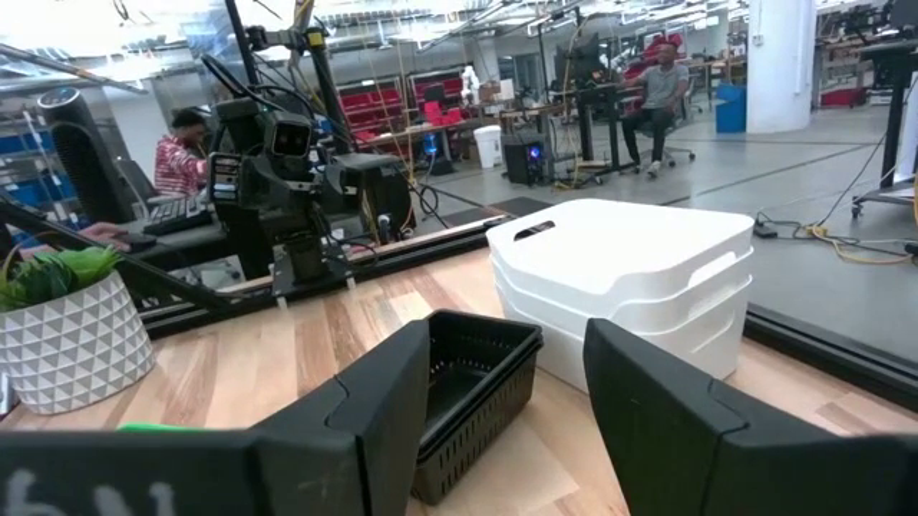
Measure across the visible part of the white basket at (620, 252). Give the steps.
Physical size ~ 20.5 cm
Edge pixels: (504, 271), (752, 224)
Size in the image = sqrt((752 - 504)**2 + (271 - 224)**2) = 252 px
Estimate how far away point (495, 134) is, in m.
4.527
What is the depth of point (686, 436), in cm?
6.5
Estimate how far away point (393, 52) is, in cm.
430.9
